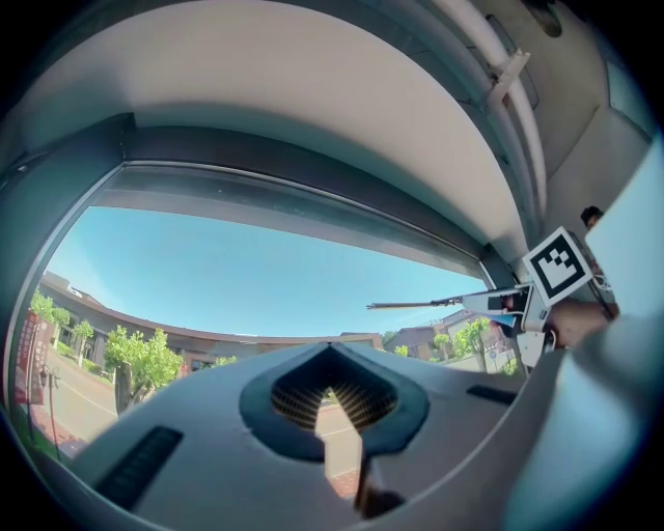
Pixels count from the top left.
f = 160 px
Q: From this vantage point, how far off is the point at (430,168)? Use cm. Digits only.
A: 37.4
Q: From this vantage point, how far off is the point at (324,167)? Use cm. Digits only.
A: 34.5
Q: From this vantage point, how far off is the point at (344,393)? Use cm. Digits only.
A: 8.4
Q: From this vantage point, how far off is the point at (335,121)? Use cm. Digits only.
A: 27.2
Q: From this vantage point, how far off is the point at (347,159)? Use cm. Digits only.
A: 35.2
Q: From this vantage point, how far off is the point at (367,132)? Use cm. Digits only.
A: 29.5
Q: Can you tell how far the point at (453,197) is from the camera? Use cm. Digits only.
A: 46.2
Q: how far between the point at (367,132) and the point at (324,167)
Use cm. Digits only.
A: 13.6
